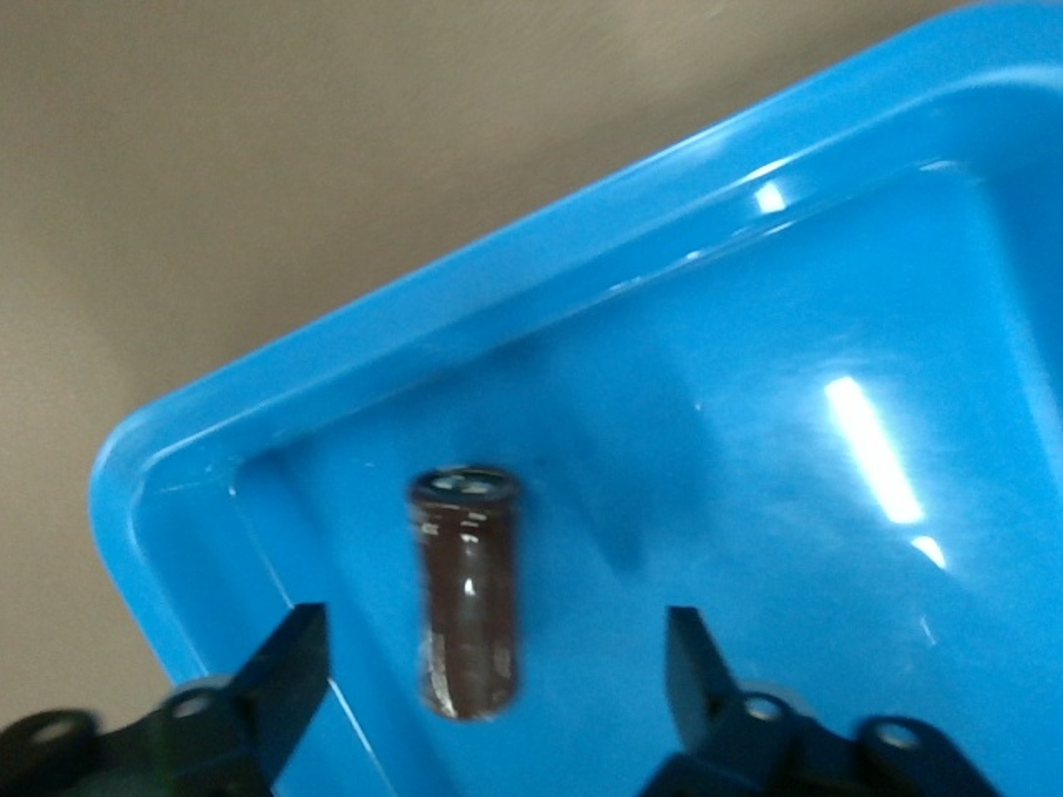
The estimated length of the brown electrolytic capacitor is 66 millimetres.
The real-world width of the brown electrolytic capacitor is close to 23 millimetres.
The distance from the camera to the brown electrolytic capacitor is 155 millimetres.
